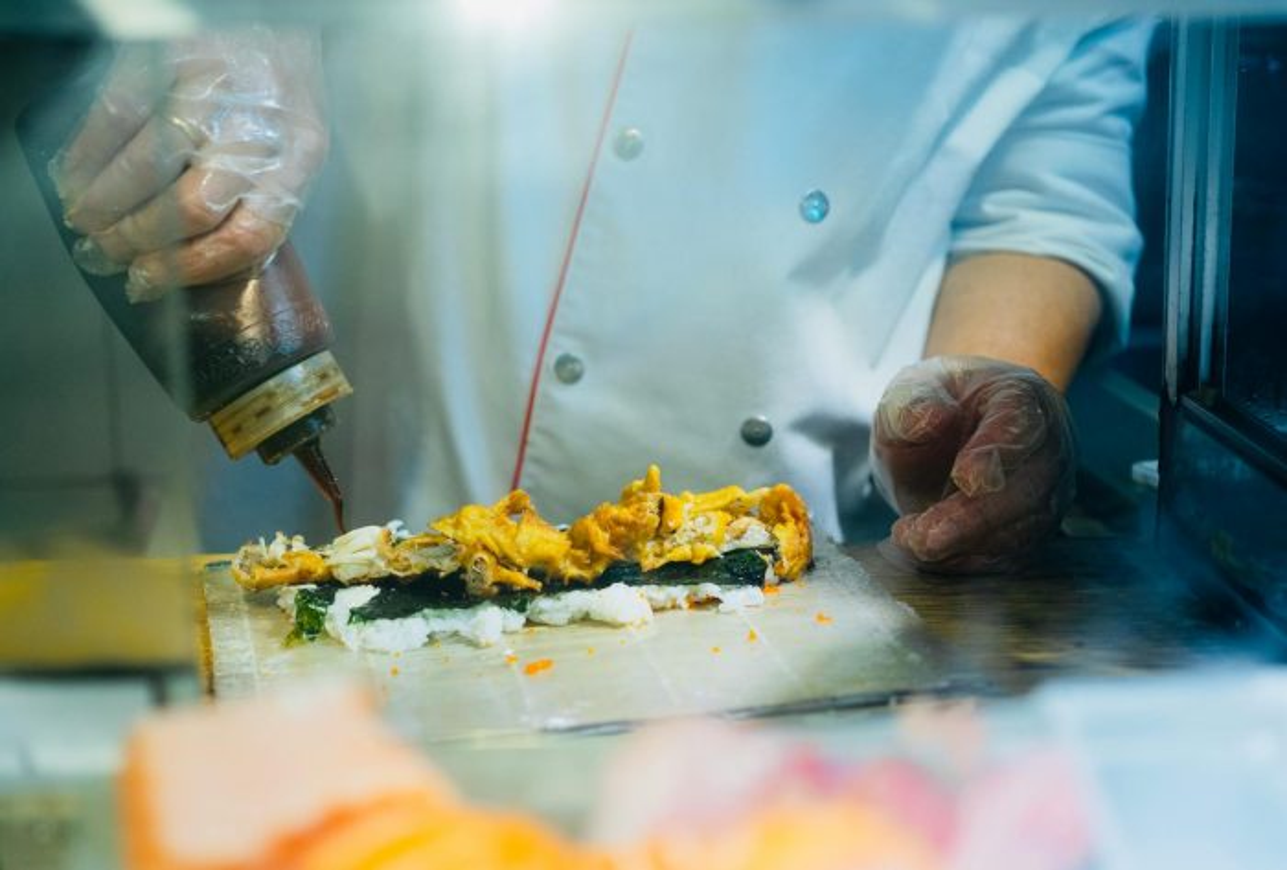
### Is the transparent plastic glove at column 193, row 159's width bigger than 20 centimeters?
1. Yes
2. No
2

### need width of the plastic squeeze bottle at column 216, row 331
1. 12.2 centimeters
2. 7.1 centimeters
2

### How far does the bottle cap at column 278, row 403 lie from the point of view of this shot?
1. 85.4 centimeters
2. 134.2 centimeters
1

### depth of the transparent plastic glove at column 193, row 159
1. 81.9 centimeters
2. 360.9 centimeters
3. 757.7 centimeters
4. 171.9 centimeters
1

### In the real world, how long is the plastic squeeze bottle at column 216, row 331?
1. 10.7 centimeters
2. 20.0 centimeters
2

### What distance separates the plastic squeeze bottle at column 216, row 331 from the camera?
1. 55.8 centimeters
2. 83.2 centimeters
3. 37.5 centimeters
2

